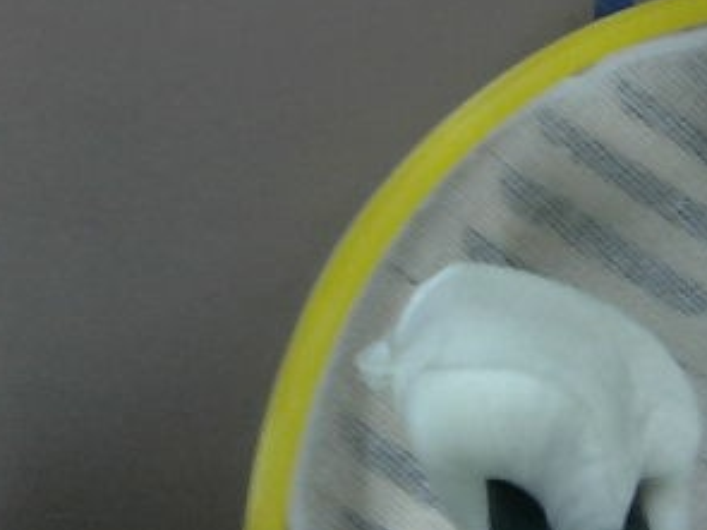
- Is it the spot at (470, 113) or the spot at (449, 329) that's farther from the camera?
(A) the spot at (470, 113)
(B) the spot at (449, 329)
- A
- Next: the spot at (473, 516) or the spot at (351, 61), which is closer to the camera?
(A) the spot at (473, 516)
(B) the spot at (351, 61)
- A
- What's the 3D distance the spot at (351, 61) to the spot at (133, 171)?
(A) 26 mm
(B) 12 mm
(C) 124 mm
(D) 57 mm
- D
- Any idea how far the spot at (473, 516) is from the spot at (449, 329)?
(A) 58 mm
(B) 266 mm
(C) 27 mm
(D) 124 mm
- C
